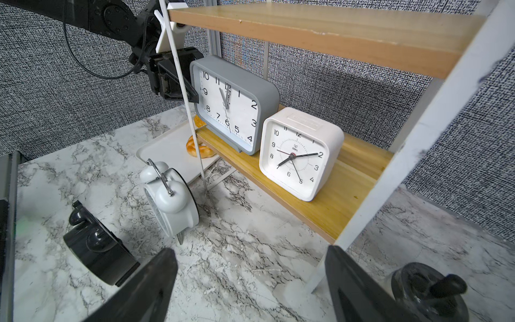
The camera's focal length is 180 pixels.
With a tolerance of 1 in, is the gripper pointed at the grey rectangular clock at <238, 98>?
nope
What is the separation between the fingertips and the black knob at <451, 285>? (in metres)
0.236 m
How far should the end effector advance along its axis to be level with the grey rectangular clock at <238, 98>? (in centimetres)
19.6 cm
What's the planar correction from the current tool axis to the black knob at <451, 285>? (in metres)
0.205 m to the right; 0.106 m down
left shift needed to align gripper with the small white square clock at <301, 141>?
nope
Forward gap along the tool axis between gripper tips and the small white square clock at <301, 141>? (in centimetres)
13.3 cm
